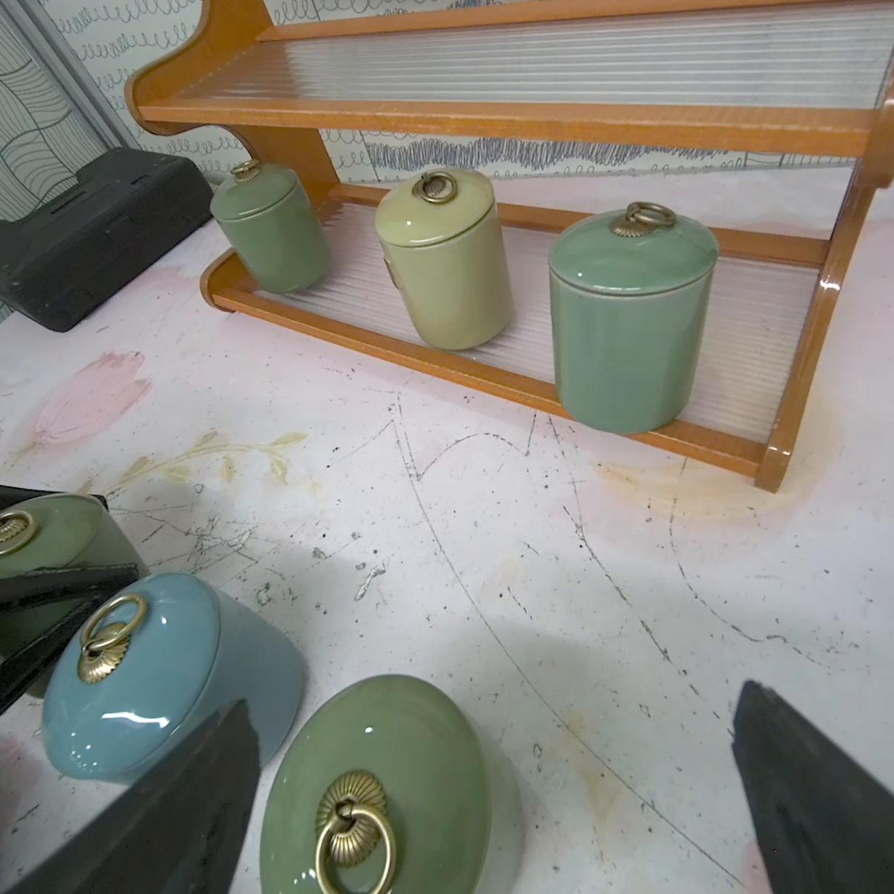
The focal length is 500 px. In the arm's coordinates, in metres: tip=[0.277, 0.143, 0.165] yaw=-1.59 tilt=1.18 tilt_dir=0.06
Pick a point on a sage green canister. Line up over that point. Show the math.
Sage green canister: at (392, 805)
Going straight down, the gripper lands at: (563, 820)
Error right in the image ≈ -0.043 m
Error up in the image ≈ -0.004 m
Image right, in the arm's axes = (cos(yaw), sin(yaw)) = (cos(-1.59), sin(-1.59)) = (-0.019, -1.000)
Image up, in the arm's axes = (-sin(yaw), cos(yaw)) = (1.000, -0.019)
Move = error right × image right + error up × image up = -0.043 × (-0.019, -1.000) + (-0.004) × (1.000, -0.019) = (-0.003, 0.043) m
Goal = tip + move = (0.277, 0.143) + (-0.003, 0.043) = (0.274, 0.186) m
Length of the move = √((-0.003)² + 0.043²) = 0.043 m
Lined up before the move (within 0.02 m)? 0.043 ≥ 0.02, so no
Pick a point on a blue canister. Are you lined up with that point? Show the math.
Blue canister: at (173, 650)
Going straight down, the gripper lands at: (563, 820)
Error right in the image ≈ -0.141 m
Error up in the image ≈ 0.045 m
Image right, in the arm's axes = (cos(yaw), sin(yaw)) = (cos(-1.59), sin(-1.59)) = (-0.019, -1.000)
Image up, in the arm's axes = (-sin(yaw), cos(yaw)) = (1.000, -0.019)
Move = error right × image right + error up × image up = -0.141 × (-0.019, -1.000) + 0.045 × (1.000, -0.019) = (0.048, 0.140) m
Goal = tip + move = (0.277, 0.143) + (0.048, 0.140) = (0.325, 0.283) m
Length of the move = √(0.048² + 0.140²) = 0.148 m
Lined up (within 0.02 m)? 0.148 ≥ 0.02, so no
